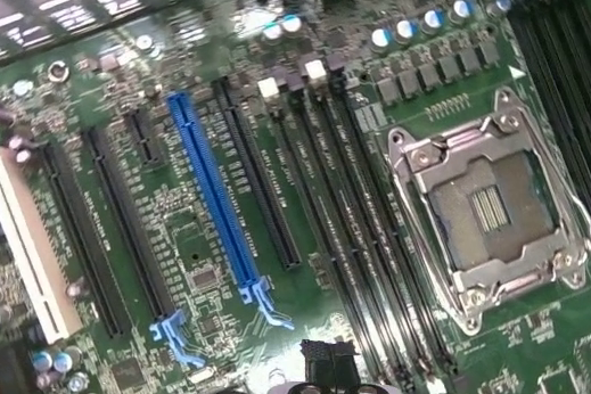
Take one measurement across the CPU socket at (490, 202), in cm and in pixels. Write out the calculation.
Actual span ≈ 8.3 cm
Edge pixels: (460, 126), (526, 291)
Span in the image = √((526 - 460)² + (291 - 126)²) = 178 px
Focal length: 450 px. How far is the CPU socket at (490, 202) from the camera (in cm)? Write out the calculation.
Distance from the camera = focal length × actual span / span in the image = 450 × 8.3 / 178 = 21.0 cm
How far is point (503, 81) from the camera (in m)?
0.214
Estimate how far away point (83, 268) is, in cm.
19.8
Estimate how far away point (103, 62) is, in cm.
20.3
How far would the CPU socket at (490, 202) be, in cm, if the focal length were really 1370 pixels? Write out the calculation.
Distance from the camera = focal length × actual span / span in the image = 1370 × 8.3 / 178 = 63.9 cm
